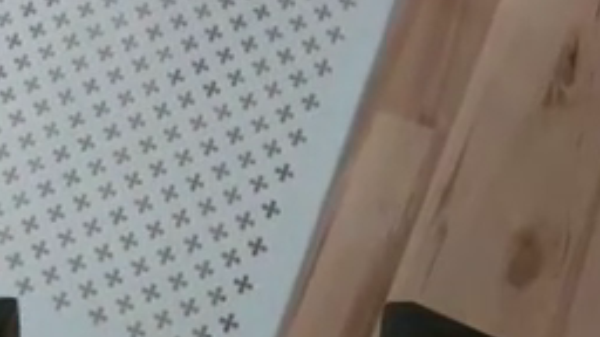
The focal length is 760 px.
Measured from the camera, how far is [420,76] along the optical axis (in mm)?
503

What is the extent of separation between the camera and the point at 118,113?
310 mm

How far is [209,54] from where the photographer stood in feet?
1.06

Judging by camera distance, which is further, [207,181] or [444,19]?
[444,19]

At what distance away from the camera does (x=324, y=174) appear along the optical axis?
12.34 inches

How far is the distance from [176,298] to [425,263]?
213mm

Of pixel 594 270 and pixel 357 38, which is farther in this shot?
pixel 594 270

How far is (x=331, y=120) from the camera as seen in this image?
320mm

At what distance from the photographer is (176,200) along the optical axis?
302 millimetres

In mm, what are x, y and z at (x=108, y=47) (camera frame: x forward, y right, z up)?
(319, -82, 52)

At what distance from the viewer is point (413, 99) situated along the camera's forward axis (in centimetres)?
49.8

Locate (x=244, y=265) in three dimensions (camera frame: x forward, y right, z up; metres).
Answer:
(0.298, -0.022, -0.038)

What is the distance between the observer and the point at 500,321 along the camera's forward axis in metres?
0.46

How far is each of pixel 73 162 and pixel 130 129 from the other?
27mm

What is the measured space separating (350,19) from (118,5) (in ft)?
0.32

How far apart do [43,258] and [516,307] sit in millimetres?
289

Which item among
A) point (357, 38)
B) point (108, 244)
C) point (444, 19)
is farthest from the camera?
point (444, 19)

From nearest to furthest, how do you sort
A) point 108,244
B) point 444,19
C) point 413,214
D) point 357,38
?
point 108,244 < point 357,38 < point 413,214 < point 444,19

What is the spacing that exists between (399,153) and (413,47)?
0.07 meters

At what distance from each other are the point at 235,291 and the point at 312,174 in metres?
0.06

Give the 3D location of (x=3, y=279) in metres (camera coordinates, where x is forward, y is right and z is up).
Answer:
(0.283, -0.117, -0.044)

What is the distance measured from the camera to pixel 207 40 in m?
0.33
